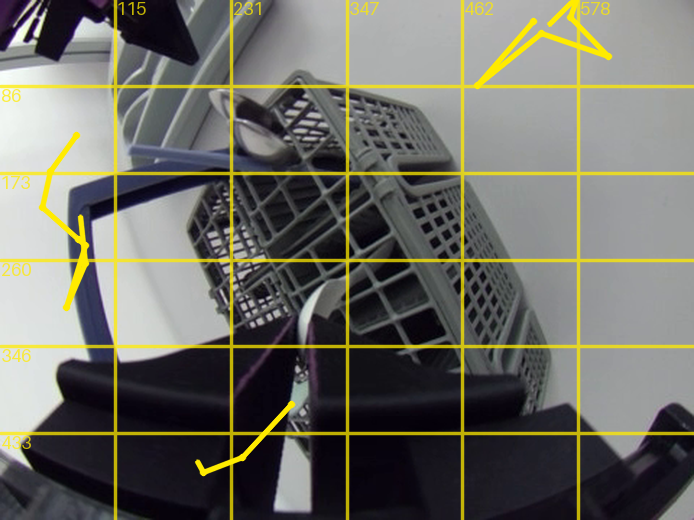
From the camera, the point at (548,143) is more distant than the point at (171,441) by 13.3cm.
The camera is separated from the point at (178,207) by 46.1cm.
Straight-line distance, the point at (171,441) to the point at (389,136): 15.6cm.
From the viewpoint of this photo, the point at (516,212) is 19.3cm away.
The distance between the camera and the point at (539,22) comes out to 14.0cm.
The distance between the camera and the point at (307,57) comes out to 25.0cm.
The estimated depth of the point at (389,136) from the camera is 15.6cm.
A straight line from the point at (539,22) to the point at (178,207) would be 51.1cm long.
